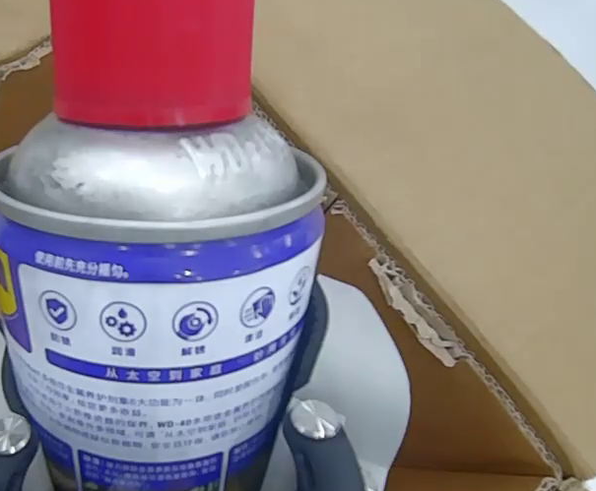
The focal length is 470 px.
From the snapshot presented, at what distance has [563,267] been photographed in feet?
0.747

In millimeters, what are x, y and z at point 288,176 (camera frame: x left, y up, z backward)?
(3, 12, -88)

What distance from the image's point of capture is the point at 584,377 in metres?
0.218

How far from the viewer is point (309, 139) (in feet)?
0.745

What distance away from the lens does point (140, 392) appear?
7.3cm

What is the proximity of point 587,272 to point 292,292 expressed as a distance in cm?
18.9

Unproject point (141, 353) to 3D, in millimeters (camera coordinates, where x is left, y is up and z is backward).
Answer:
(25, -17, -70)

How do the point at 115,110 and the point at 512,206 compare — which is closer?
the point at 115,110

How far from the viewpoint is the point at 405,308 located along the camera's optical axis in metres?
0.223

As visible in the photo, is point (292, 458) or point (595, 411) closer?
point (292, 458)

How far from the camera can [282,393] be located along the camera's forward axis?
94mm

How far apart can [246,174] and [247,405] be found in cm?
4.1

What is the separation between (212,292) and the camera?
7.1cm

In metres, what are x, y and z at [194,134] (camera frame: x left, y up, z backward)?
(0.017, 0.018, -0.077)

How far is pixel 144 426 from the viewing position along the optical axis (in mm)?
76

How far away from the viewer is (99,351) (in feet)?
0.229

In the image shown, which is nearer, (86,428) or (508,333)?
(86,428)

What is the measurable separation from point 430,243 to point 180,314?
167 millimetres

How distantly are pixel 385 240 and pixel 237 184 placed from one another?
150 mm

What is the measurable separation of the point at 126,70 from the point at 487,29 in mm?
224

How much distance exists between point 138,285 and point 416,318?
17.4 cm
